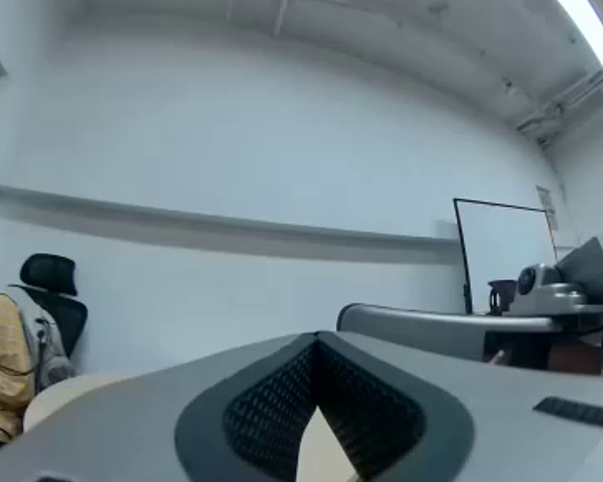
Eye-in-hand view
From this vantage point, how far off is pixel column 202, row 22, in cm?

Looks like 143.3cm.

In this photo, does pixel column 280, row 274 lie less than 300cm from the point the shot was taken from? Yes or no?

Yes

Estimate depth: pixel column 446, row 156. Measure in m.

Depth: 1.756m.

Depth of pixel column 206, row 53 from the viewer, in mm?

Approximately 1374mm.

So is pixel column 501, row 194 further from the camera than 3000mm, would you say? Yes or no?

No

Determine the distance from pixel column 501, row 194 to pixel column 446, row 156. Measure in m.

It comes to 0.721m.

